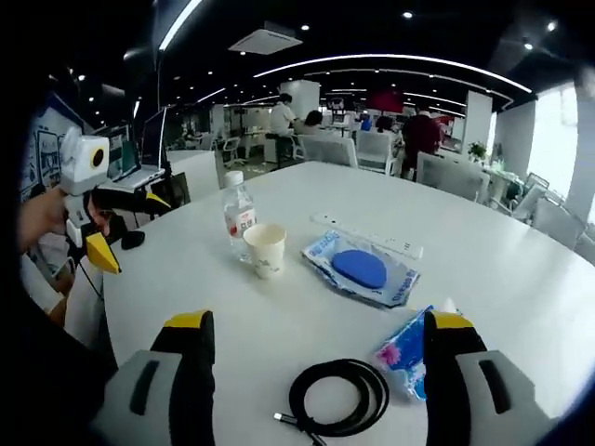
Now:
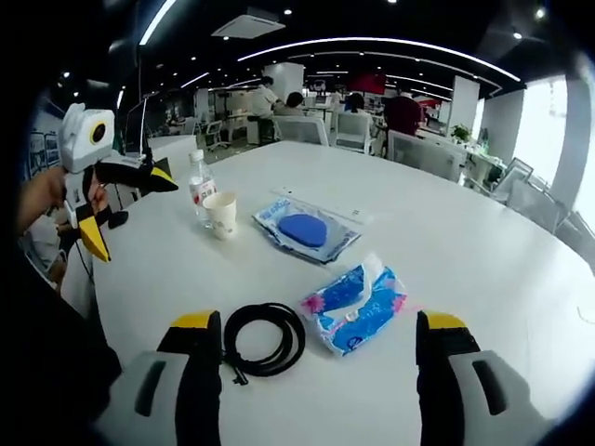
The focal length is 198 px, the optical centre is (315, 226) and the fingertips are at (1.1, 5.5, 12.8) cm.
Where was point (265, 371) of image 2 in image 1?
[341, 431]
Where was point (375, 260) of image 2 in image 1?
[451, 306]
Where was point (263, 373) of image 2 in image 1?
[340, 433]
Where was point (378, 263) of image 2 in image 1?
[453, 308]
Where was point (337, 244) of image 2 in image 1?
[400, 286]
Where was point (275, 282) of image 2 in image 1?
[339, 332]
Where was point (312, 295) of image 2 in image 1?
[385, 344]
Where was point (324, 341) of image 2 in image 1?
[411, 395]
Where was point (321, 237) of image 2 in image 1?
[381, 277]
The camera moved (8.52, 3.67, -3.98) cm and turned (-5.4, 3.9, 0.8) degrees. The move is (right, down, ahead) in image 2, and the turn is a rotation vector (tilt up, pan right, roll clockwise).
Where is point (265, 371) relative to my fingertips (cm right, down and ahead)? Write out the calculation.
Same point in image 1: (341, 431)
Lens distortion: too large to triangulate
Depth: about 18.6 cm
Right of the camera: about -6.0 cm
Down from the camera: about 17.4 cm
From the fingertips = (right, down, depth) - fingertips = (-6.0, 17.4, 18.6) - (1.1, 5.5, 12.8) = (-7.1, 11.9, 5.8) cm
Between the fingers? no
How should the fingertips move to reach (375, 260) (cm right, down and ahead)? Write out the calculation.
Same point in image 1: (451, 306)
Lens distortion: too large to triangulate
Depth: about 26.4 cm
Right of the camera: about 8.3 cm
Down from the camera: about 4.7 cm
From the fingertips = (right, down, depth) - fingertips = (8.3, 4.7, 26.4) - (1.1, 5.5, 12.8) = (7.2, -0.8, 13.6) cm
Between the fingers? no
